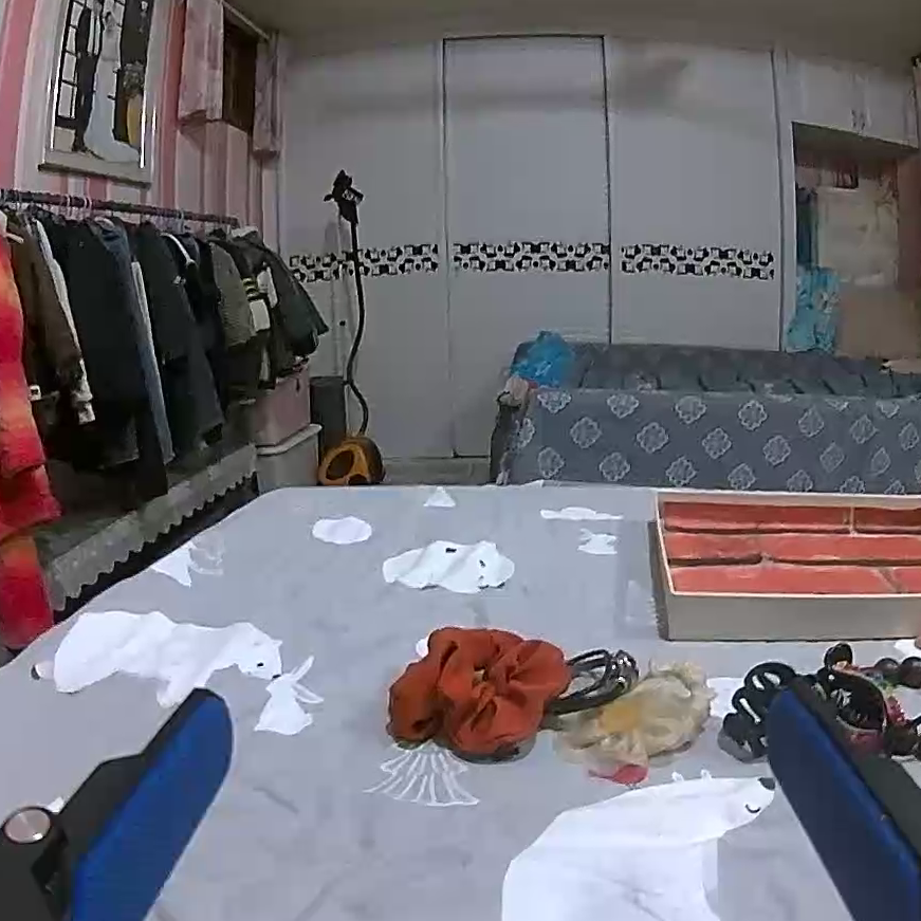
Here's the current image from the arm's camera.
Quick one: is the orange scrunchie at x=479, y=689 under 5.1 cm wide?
no

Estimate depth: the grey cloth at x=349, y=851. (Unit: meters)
approximately 0.248 m

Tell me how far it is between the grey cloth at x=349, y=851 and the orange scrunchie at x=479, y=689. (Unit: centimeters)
approximately 10.9 cm

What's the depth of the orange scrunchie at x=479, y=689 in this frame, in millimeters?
approximately 323 mm

